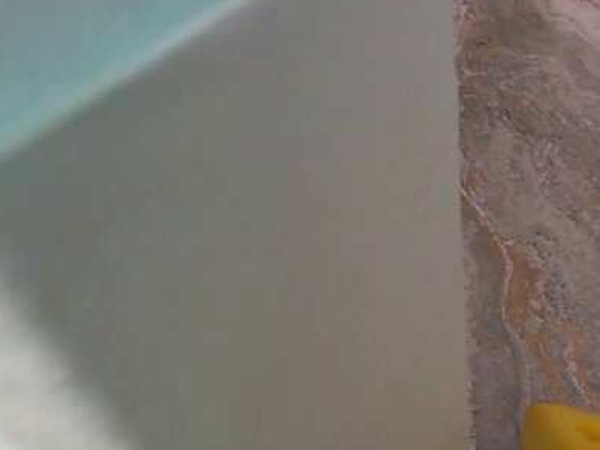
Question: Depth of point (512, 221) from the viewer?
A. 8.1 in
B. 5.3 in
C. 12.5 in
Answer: A

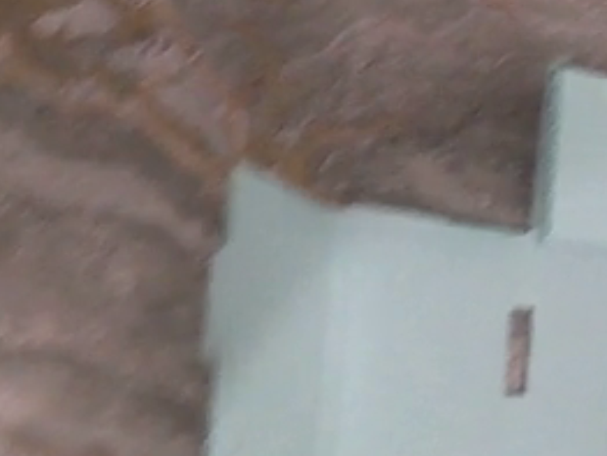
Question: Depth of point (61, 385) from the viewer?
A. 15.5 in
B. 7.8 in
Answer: B

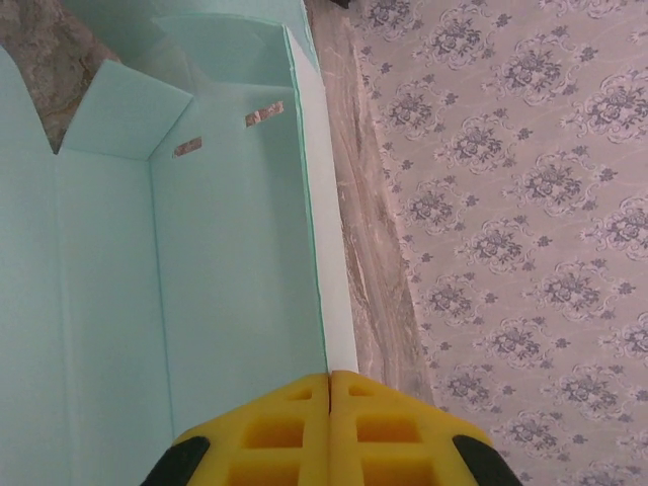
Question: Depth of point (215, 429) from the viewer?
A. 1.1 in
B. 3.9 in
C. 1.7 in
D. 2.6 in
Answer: D

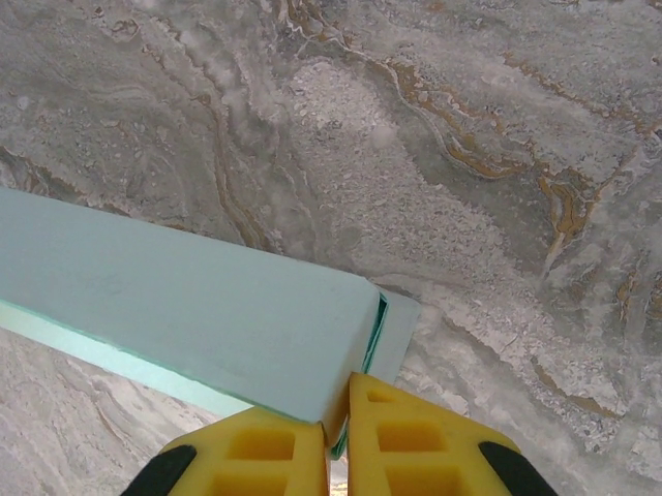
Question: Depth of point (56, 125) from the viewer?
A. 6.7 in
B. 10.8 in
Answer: B

